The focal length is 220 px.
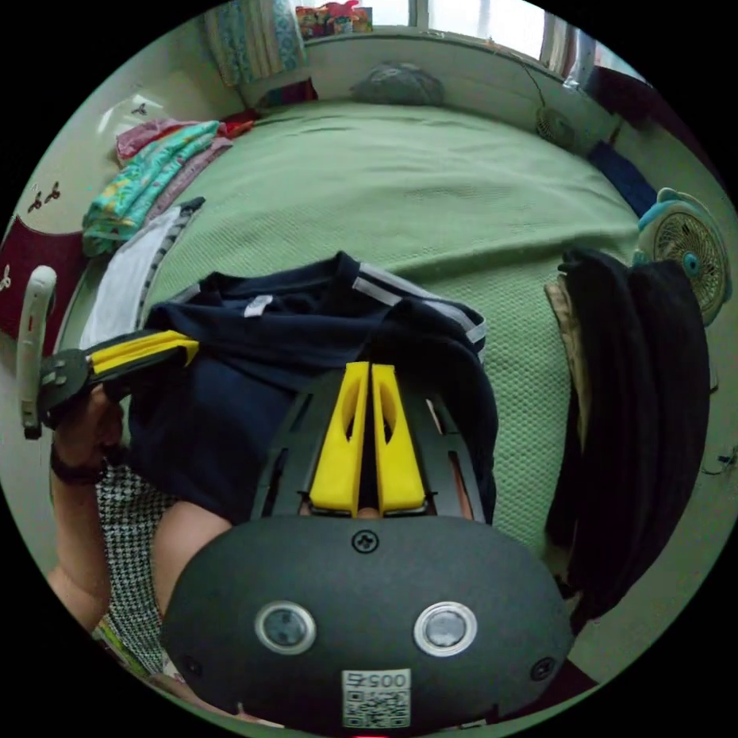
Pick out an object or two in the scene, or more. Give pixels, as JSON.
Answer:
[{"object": "t-shirt", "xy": [252, 369]}]

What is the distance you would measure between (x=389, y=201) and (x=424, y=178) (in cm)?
10.0

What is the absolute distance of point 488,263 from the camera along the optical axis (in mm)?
223

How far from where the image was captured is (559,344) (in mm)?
196

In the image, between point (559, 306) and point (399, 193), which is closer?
point (559, 306)

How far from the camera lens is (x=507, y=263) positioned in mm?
223

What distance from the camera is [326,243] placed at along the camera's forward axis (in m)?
0.259

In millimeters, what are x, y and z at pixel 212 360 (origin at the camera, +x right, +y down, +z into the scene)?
(-179, -10, 216)

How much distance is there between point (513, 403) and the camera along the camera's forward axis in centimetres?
19.0

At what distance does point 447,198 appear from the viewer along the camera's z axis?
0.272 meters

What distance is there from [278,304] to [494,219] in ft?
1.073

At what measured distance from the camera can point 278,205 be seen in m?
0.286

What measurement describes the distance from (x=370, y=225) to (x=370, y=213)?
0.028 meters

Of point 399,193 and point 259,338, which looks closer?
point 259,338

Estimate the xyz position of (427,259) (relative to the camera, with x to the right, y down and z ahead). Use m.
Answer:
(0.065, -0.123, 0.227)

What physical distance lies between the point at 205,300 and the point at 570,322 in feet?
1.453

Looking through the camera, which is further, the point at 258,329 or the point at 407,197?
the point at 407,197

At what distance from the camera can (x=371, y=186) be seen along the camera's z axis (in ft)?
0.939
